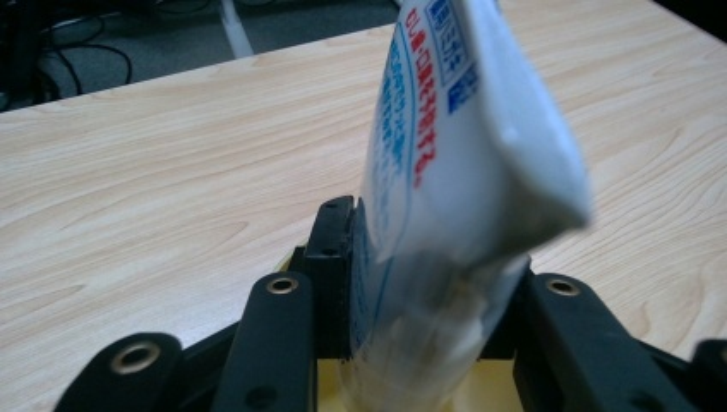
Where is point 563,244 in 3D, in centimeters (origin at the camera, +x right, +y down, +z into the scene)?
(13.3, 2.6, 24.8)

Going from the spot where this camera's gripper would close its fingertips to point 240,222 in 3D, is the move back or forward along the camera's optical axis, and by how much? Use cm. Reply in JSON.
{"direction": "forward", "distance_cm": 13.1}

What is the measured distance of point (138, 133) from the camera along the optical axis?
0.283 metres

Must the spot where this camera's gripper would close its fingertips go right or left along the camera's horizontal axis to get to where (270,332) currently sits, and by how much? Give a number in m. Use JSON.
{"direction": "left", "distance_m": 0.025}

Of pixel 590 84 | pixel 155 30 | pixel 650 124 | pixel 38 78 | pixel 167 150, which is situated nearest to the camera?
pixel 167 150

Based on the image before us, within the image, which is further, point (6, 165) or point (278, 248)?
point (6, 165)

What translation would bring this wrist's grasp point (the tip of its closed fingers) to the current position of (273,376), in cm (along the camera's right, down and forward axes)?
(-2.2, 1.6, -6.3)

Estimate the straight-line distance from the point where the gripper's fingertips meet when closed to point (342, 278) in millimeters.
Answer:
37

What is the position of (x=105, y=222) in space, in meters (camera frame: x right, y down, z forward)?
(-0.167, 0.010, 0.239)

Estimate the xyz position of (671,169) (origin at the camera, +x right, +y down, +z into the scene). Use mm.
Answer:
(242, -29, 291)

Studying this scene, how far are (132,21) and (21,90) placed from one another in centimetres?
51.0

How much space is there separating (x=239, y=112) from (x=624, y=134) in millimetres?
321

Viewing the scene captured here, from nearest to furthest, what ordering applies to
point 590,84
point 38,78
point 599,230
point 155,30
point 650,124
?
1. point 599,230
2. point 650,124
3. point 590,84
4. point 38,78
5. point 155,30

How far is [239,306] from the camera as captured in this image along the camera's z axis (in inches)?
8.42

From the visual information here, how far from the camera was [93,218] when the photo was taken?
9.45 inches

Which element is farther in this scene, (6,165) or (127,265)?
(6,165)

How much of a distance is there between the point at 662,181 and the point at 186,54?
1579 millimetres

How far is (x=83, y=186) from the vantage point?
0.832 ft

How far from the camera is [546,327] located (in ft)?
0.211

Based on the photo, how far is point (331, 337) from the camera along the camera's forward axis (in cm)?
8.0

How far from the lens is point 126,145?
0.276 metres

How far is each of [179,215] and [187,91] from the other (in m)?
0.125

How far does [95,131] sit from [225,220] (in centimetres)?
13.7

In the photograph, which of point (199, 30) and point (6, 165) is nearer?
point (6, 165)

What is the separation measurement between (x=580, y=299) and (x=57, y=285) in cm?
26.4

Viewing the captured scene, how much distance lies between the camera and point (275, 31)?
1542mm

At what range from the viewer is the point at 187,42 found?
1474 mm
